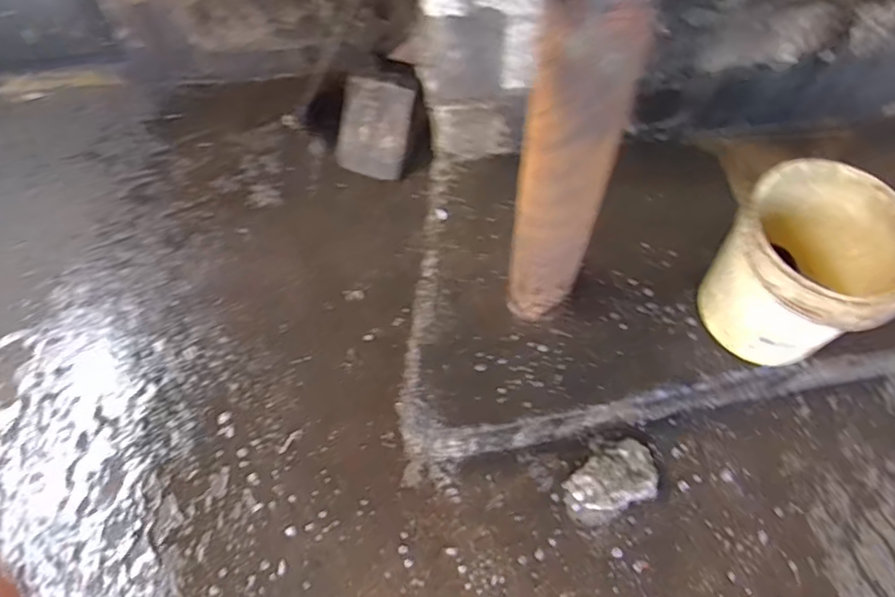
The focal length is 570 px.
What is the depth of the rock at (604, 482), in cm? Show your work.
Endpoints: (564, 504), (654, 457)
True size ≈ 23.0 cm
Apparent size = √((654 − 564)² + (504 − 457)²) = 102 px
Distance = focal length × true size / apparent size = 570 × 23.0 / 102 = 128.5 cm
